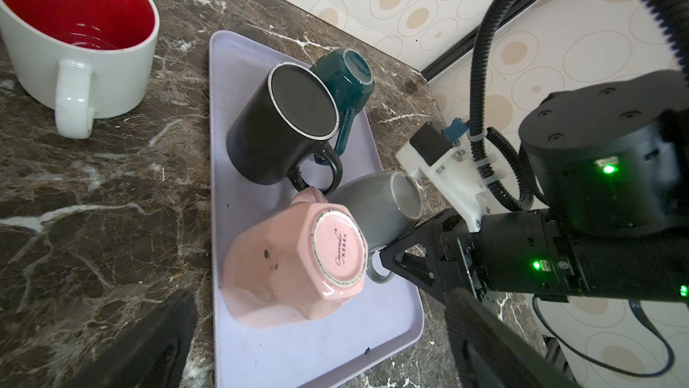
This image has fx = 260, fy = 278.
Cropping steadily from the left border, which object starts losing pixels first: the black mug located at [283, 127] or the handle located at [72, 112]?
the handle
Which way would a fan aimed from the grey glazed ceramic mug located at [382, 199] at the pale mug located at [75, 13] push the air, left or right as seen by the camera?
left
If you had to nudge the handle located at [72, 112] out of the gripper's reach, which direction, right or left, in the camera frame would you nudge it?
left
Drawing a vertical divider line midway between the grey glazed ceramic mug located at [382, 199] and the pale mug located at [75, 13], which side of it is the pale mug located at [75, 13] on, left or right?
left
